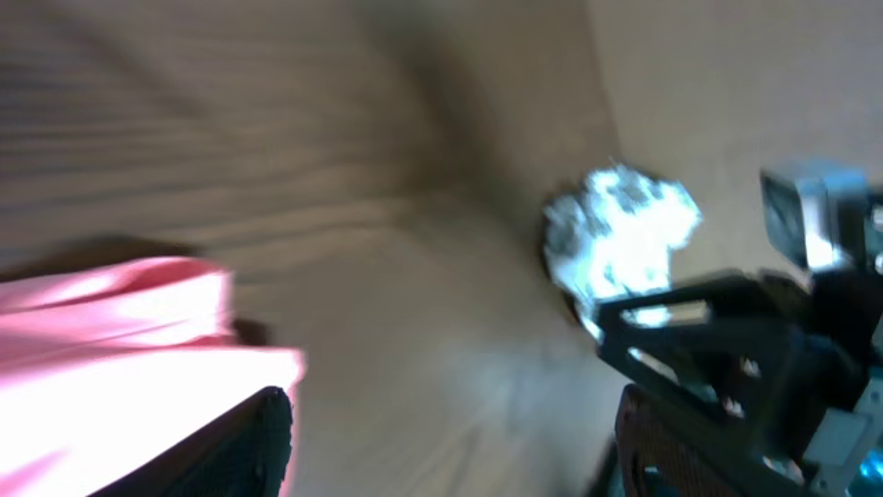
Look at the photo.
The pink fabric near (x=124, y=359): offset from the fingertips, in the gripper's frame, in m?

0.123m to the left / 0.041m down / 0.064m forward.

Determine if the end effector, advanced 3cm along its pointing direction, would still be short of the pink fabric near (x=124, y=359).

Yes.

